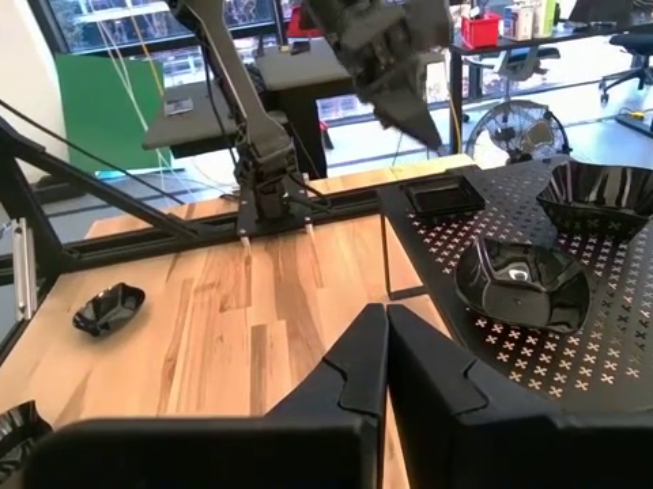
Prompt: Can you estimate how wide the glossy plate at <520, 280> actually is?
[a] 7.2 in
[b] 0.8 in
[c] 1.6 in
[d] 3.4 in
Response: d

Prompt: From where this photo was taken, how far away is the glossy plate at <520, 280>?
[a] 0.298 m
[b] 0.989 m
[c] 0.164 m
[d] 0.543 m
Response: a

